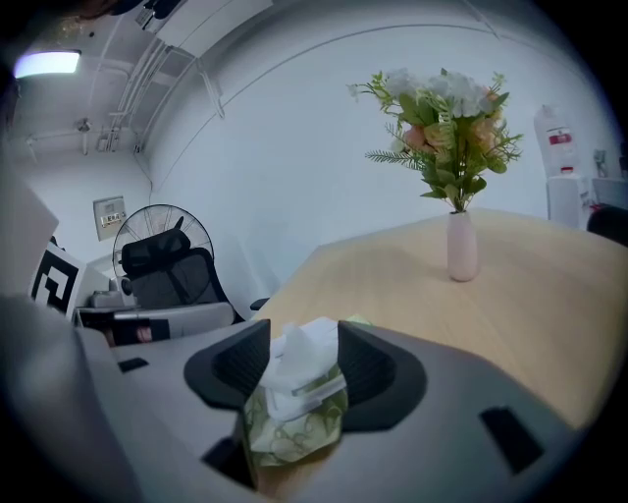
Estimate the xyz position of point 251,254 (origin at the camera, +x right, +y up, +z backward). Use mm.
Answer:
(-470, -38, -1175)

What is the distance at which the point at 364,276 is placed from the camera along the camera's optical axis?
1.215 ft

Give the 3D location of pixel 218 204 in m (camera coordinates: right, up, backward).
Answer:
(-0.780, 0.393, -1.136)

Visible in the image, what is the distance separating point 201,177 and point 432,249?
5.516 feet

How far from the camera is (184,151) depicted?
108.9cm

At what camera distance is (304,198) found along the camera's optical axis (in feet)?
2.924

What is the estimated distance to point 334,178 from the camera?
798mm

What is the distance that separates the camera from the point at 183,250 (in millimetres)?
635

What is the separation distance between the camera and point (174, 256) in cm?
59.8

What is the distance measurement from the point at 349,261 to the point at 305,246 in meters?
0.515

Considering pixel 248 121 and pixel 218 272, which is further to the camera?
pixel 218 272

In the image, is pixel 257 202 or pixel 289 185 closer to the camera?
pixel 289 185

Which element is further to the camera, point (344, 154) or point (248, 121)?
point (248, 121)

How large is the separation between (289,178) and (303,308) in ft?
2.678

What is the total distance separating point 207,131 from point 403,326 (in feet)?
5.693

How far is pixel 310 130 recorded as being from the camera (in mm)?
745

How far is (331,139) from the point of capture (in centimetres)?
73.2

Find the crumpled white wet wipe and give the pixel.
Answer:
(306, 359)
